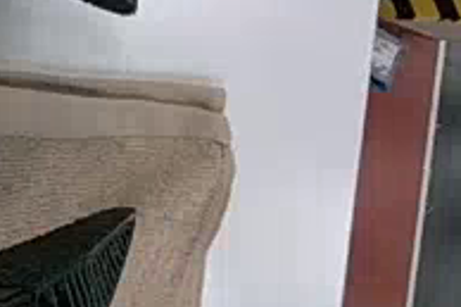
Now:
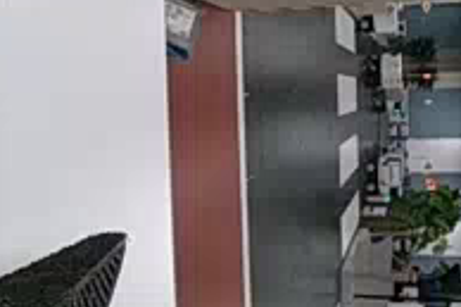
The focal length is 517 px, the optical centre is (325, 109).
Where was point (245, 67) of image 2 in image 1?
[442, 96]
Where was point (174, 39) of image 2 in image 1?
[376, 73]
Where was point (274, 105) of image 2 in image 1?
out of view
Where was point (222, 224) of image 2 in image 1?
[392, 253]
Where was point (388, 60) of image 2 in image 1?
out of view
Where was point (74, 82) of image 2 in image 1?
[249, 294]
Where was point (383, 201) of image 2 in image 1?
out of view
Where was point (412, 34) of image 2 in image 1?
out of view
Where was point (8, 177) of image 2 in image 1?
out of view
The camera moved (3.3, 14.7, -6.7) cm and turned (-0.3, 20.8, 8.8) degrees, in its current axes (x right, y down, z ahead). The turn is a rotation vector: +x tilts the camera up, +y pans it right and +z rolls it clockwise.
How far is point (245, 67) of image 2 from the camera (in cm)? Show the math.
Match in image 1: (442, 96)
Lens distortion: small
Corrected for the turn = (442, 96) rotated by (0.3, -20.8, -8.8) degrees = (249, 90)
Disparity in y = 90 - 67 = 23 px
Pixels from centre = 90 - 109 = -19 px
Depth = (focal length * move down - pixels from centre * move ahead) / disparity = (517 * 14.7 - (-19) * (-6.7)) / 23 = (7599.9 - 127.3) / 23 = 7472.6 / 23 = 324.9 cm
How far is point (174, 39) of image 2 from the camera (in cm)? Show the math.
Match in image 1: (376, 73)
Lens distortion: small
Corrected for the turn = (376, 73) rotated by (0.3, -20.8, -8.8) degrees = (179, 76)
Disparity in y = 76 - 39 = 37 px
Pixels from centre = 76 - 109 = -33 px
Depth = (focal length * move down - pixels from centre * move ahead) / disparity = (517 * 14.7 - (-33) * (-6.7)) / 37 = (7599.9 - 221.1) / 37 = 7378.8 / 37 = 199.4 cm
